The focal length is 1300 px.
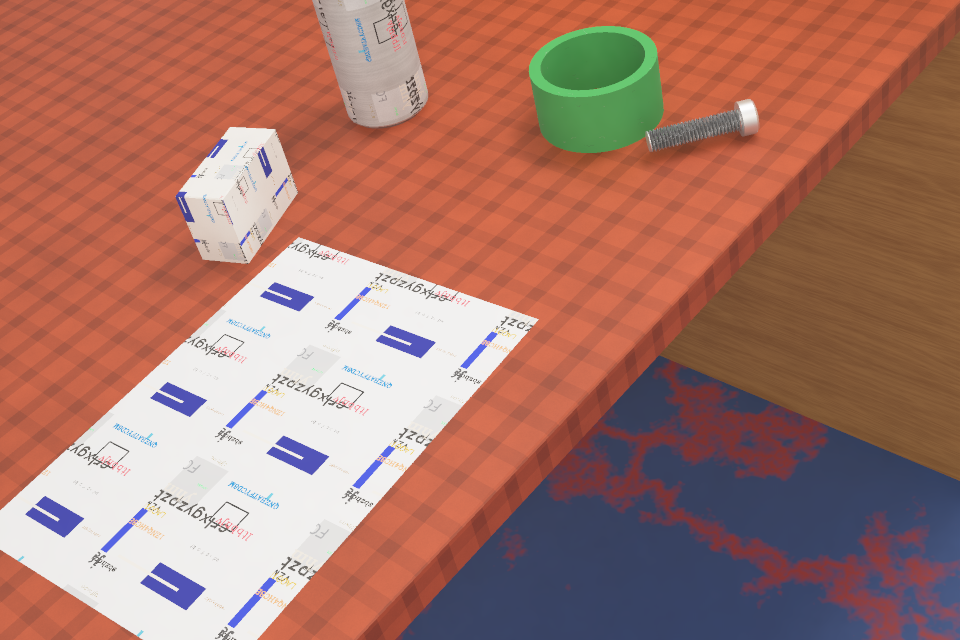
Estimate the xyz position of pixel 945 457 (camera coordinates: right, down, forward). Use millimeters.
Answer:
(543, 161, 1516)

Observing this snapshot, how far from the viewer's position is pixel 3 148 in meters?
1.10

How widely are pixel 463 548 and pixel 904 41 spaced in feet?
1.72

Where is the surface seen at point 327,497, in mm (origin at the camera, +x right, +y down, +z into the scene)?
(-87, 101, 741)

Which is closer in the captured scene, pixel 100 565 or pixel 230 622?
pixel 230 622

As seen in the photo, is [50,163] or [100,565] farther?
[50,163]

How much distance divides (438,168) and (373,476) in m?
0.29

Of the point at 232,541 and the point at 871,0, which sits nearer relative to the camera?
the point at 232,541

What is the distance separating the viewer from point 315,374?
81.9cm

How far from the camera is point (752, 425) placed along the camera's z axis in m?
1.65

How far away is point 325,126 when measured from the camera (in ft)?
3.38

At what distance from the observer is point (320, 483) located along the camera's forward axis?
2.459 ft

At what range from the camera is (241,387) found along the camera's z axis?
82.3 cm

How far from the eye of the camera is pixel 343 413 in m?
0.79

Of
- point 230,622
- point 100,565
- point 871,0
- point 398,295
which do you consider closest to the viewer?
point 230,622

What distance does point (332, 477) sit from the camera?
0.75m

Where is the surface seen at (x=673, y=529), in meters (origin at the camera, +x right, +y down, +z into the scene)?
(0.232, 0.251, 1.554)

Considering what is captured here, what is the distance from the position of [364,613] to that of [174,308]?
0.31m

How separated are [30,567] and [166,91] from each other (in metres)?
0.51

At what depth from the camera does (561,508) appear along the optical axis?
161.0cm

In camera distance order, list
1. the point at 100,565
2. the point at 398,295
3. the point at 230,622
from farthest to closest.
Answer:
the point at 398,295, the point at 100,565, the point at 230,622

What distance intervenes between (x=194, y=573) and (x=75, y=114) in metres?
0.55

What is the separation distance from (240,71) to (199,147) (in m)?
0.11
